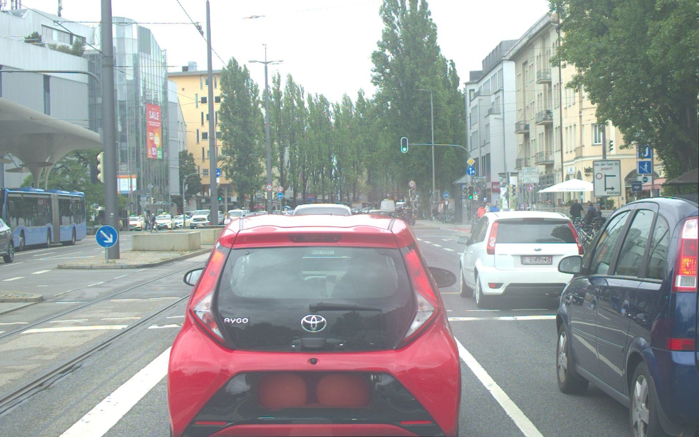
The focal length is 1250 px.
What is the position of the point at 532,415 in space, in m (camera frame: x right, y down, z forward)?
(1.35, 1.46, 9.12)

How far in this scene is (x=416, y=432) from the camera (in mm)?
6507

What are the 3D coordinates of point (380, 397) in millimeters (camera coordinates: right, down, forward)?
(173, 943, 6450)

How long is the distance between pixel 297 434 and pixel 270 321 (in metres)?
0.60

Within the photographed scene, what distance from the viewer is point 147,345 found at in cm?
1378

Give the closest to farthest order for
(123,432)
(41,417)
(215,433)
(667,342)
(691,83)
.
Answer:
(215,433), (667,342), (123,432), (41,417), (691,83)

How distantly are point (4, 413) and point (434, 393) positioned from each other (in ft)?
13.0

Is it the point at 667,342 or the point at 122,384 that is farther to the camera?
the point at 122,384

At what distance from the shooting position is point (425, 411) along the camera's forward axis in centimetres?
643

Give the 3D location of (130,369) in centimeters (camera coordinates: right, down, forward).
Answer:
(-201, 143, 1155)

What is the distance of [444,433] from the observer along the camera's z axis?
252 inches

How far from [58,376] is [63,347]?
216 cm

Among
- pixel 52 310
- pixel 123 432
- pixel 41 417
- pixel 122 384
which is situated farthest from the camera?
pixel 52 310

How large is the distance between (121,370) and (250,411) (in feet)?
17.8

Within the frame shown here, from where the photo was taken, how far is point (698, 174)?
42.0 meters

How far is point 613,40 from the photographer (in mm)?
38950

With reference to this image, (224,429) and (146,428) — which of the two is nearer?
(224,429)

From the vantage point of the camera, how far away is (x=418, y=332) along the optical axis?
6.51 m

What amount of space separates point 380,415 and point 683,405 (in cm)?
175

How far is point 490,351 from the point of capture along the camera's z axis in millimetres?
13164

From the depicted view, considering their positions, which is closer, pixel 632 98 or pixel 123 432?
pixel 123 432

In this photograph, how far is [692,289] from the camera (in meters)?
6.92

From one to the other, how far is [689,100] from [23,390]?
3174 cm
